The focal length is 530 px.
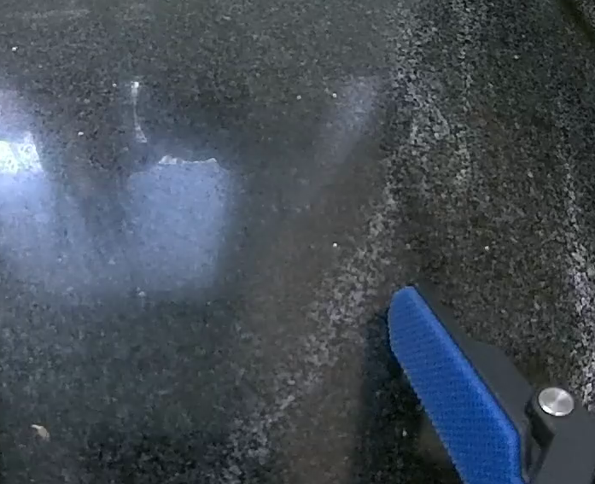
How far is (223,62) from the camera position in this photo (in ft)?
0.496

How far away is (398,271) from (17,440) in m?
0.097

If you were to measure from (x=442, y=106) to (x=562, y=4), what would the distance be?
10.9 cm

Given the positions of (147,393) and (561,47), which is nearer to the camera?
(147,393)

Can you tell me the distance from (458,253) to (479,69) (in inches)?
2.87

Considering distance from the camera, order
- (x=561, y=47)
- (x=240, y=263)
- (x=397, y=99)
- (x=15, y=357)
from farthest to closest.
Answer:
1. (x=561, y=47)
2. (x=397, y=99)
3. (x=240, y=263)
4. (x=15, y=357)

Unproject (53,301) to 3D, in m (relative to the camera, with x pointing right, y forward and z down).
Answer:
(-0.055, 0.112, 0.015)

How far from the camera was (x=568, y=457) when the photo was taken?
66mm

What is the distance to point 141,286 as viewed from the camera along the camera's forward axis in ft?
0.386

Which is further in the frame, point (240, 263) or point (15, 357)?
point (240, 263)

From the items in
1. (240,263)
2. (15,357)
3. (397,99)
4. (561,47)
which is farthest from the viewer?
(561,47)

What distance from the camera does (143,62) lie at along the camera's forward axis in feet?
0.479

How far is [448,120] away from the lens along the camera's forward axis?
0.157m

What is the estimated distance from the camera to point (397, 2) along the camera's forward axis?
0.584 feet

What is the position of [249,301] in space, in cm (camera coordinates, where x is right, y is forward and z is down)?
(-1.1, 12.2, 1.4)

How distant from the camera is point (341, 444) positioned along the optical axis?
0.112 m

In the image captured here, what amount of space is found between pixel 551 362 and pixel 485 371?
0.056 meters

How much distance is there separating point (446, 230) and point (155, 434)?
0.291ft

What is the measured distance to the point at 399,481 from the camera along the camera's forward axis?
11.0 cm

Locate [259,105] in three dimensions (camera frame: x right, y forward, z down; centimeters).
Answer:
(-1.0, 14.6, -3.9)

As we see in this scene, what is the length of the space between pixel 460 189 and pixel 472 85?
43mm

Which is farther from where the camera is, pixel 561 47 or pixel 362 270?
pixel 561 47

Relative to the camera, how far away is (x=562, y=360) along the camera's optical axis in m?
0.130
